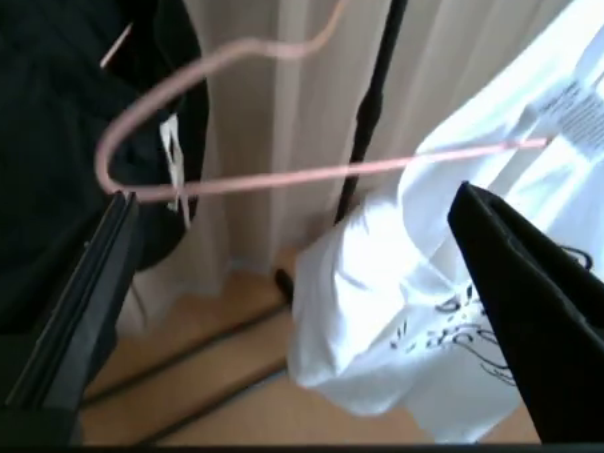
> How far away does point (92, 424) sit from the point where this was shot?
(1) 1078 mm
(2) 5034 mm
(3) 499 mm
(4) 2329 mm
(1) 1078 mm
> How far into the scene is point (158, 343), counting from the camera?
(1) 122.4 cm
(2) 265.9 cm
(1) 122.4 cm
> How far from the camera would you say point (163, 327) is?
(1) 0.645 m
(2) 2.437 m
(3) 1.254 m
(3) 1.254 m
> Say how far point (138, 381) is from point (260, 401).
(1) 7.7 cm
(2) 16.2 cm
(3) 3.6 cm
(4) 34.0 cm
(4) 34.0 cm
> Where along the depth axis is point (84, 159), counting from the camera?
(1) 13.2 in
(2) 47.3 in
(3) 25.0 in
(1) 13.2 in
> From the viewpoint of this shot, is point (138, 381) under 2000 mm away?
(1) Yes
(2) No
(1) Yes
